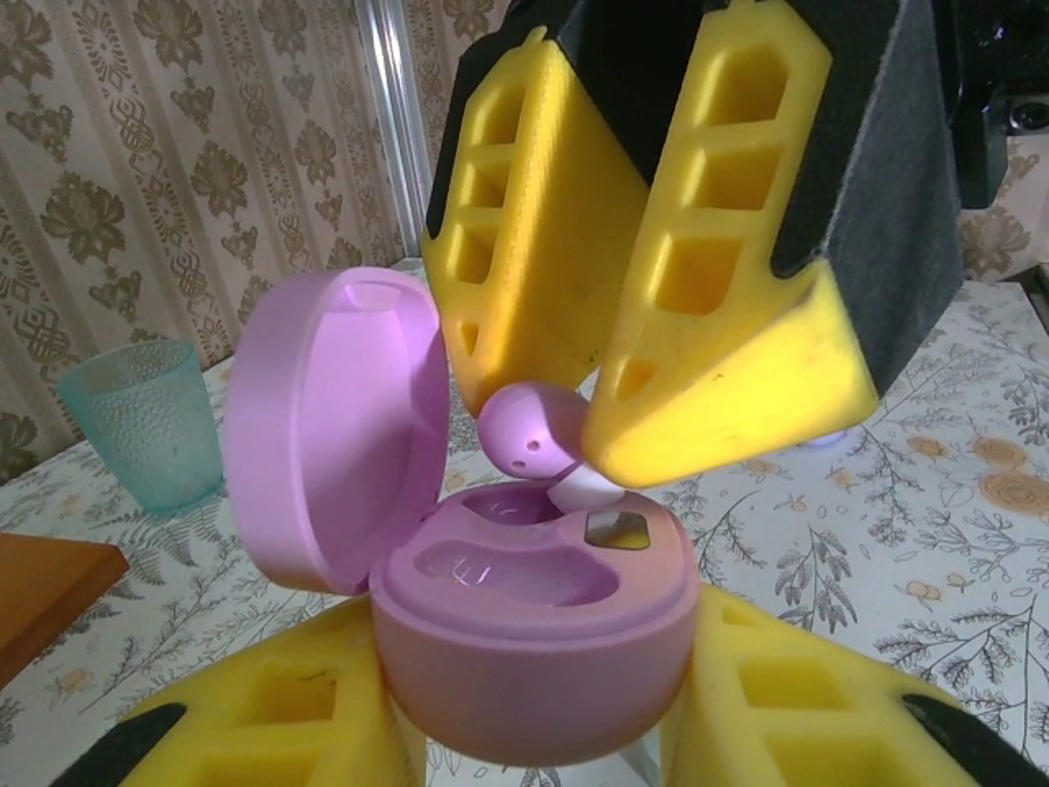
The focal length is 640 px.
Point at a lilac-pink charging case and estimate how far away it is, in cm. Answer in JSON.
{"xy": [533, 643], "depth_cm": 6.0}
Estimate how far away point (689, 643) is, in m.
0.069
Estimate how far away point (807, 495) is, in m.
0.368
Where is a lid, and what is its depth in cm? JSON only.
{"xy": [333, 520], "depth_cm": 7.7}
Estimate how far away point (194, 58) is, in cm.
58.9
